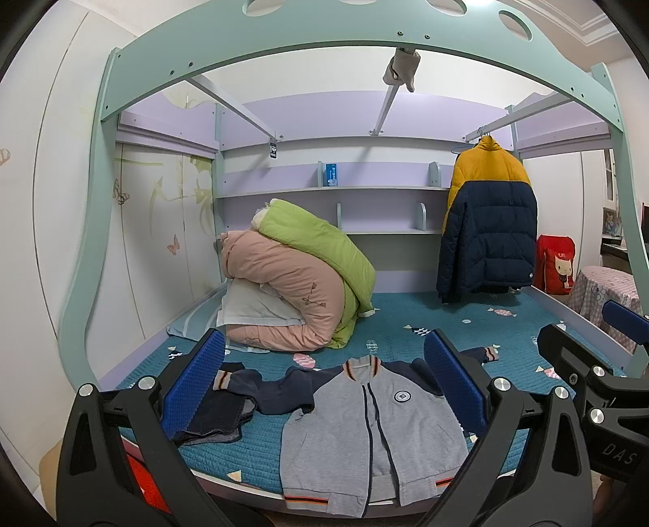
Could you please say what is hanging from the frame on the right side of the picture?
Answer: A navy and yellow jacket
Guess how far the folded dark garment near (215, 422) is from the lens.
Answer: 48.8 cm or so.
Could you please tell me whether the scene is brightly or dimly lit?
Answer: Brightly lit
I'd like the distance from the camera to pixel (428, 349).
Answer: Somewhere near 10.6 cm.
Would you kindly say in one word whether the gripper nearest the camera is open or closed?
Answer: Open
Tell me the distance from the viewpoint to the grey zip jacket near (373, 430).
Answer: That's 52.0 cm.
